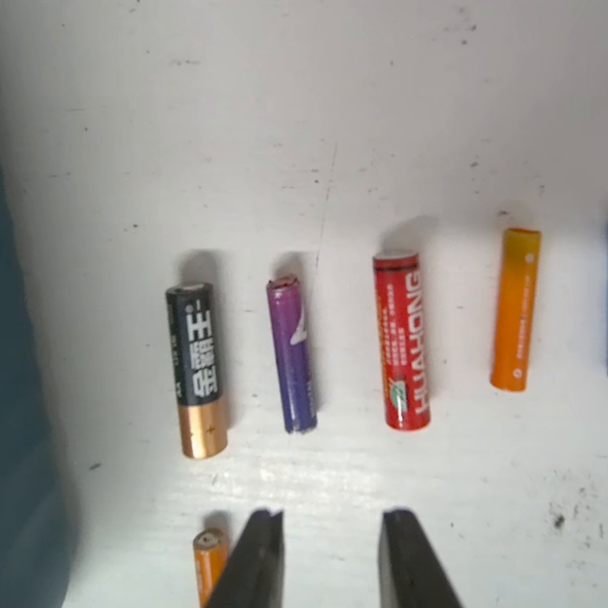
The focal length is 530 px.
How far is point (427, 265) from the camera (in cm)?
15.5
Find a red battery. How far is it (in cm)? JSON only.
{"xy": [398, 265], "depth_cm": 14.3}
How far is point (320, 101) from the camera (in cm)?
15.1
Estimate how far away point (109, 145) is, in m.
0.158
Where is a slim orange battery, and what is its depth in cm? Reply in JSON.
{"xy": [209, 547], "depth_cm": 16.5}
